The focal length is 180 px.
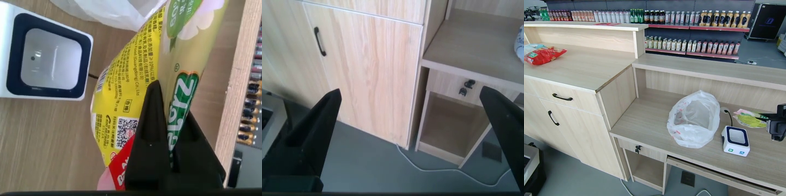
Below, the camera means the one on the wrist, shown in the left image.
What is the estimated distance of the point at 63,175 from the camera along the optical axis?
0.340m

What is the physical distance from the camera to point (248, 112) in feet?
6.375

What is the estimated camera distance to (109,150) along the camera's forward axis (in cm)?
13.3

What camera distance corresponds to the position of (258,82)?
6.437 ft

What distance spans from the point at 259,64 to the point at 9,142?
2466mm

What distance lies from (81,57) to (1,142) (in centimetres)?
15.5

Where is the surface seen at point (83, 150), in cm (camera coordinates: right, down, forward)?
(-9.4, 10.5, 36.7)

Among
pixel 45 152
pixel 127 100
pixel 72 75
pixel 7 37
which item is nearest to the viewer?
pixel 127 100

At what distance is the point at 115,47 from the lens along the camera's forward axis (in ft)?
1.248

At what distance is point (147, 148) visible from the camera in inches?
2.98

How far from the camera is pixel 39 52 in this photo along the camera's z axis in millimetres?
205

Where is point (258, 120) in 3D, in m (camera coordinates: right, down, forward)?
(1.423, 0.252, 1.861)

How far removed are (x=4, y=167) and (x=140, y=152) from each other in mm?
264

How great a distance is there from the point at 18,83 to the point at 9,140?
4.21 inches

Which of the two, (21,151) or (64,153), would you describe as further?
(64,153)

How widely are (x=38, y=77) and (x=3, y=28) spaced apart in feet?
0.182

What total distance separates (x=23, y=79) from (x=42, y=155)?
154mm

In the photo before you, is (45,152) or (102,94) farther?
(45,152)

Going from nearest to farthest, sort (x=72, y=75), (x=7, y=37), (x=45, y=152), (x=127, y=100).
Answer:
(x=127, y=100), (x=7, y=37), (x=72, y=75), (x=45, y=152)

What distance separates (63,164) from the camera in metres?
0.333

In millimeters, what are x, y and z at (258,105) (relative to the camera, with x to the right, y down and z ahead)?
(1470, 85, 1922)

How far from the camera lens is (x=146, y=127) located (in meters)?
0.087

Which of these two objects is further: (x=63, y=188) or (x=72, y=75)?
(x=63, y=188)
